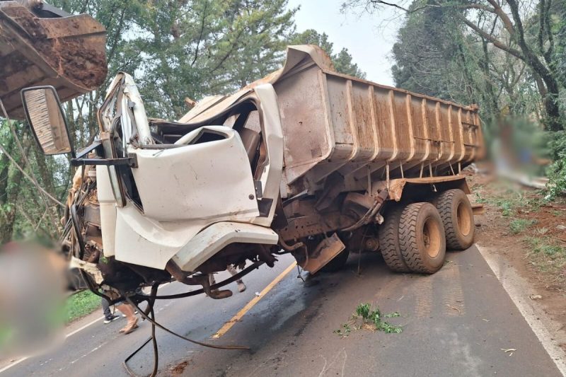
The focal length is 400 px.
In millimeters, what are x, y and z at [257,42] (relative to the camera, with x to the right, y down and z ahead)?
(-1478, -8343, 22875)

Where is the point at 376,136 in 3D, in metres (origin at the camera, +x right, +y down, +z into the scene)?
(1.16, -0.65, 4.99)

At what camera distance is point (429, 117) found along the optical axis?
245 inches

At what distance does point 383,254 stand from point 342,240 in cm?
60

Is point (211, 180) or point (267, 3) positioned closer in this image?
point (211, 180)

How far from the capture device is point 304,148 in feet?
14.7

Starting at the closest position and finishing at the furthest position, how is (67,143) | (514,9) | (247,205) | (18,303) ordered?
(18,303)
(67,143)
(247,205)
(514,9)

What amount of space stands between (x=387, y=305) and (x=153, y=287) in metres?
2.57

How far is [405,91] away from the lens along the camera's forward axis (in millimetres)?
5730

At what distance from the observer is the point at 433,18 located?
11234mm

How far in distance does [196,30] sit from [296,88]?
13639mm

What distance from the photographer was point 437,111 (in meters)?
6.39

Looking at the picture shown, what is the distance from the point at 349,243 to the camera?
230 inches

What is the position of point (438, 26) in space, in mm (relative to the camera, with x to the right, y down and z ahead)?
(4011, -4184, 10320)

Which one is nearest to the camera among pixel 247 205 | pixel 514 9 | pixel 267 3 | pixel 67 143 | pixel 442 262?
pixel 67 143

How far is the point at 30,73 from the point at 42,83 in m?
0.11

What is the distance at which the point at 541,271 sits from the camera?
488cm

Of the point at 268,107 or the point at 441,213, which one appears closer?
the point at 268,107

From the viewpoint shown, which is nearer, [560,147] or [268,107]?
[560,147]

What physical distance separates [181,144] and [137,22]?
959 cm

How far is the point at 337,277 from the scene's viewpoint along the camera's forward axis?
20.4 ft

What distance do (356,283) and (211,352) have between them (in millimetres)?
2398

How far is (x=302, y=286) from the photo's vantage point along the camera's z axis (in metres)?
6.04
